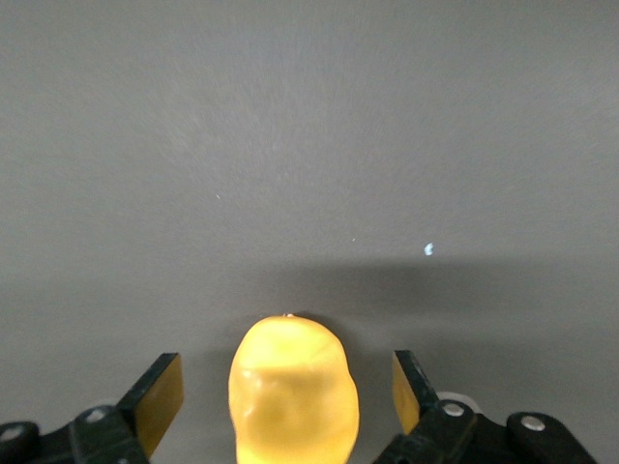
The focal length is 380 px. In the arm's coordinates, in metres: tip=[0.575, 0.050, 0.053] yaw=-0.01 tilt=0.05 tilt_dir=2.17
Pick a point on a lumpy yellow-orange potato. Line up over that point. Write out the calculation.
Lumpy yellow-orange potato: pixel (293, 391)
Going straight down, the gripper lands at: (290, 370)
Error right in the image ≈ 0.001 m
Error up in the image ≈ -0.010 m
Image right, in the arm's axes = (cos(yaw), sin(yaw)) = (cos(-0.01), sin(-0.01)) = (1.000, -0.010)
Image up, in the arm's axes = (-sin(yaw), cos(yaw)) = (0.010, 1.000)
Move = error right × image right + error up × image up = 0.001 × (1.000, -0.010) + (-0.010) × (0.010, 1.000) = (0.001, -0.010) m
Goal = tip + move = (0.575, 0.050) + (0.001, -0.010) = (0.576, 0.040) m
Distance to move = √(0.001² + (-0.010)²) = 0.010 m
Lined up before moving (within 0.02 m)? 0.010 < 0.02, so yes
